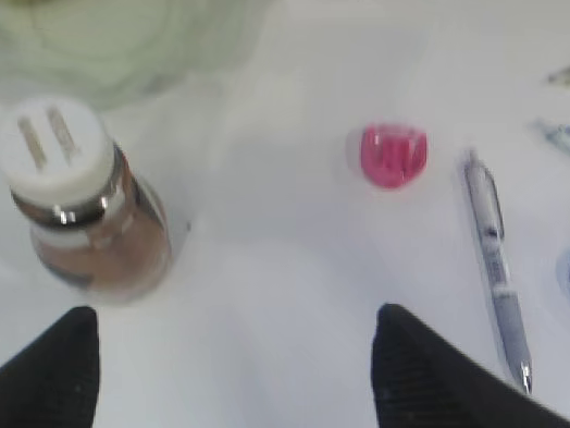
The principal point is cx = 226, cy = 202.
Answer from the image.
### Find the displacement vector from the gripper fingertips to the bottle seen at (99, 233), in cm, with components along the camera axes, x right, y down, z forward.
(-4.7, -2.1, 6.8)

